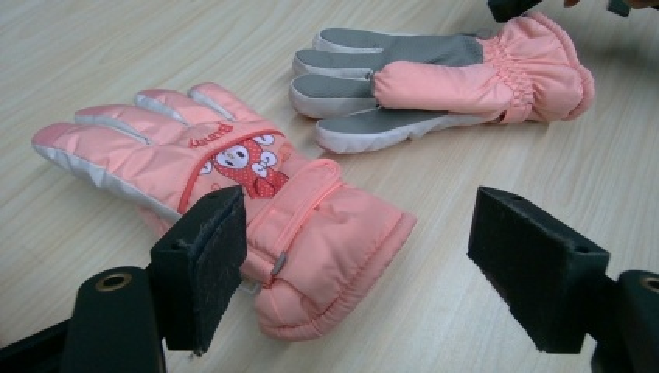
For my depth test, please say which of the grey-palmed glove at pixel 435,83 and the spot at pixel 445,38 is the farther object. the spot at pixel 445,38
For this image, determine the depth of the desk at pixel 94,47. 27.0 centimetres
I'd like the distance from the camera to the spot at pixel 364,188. 23.1 centimetres
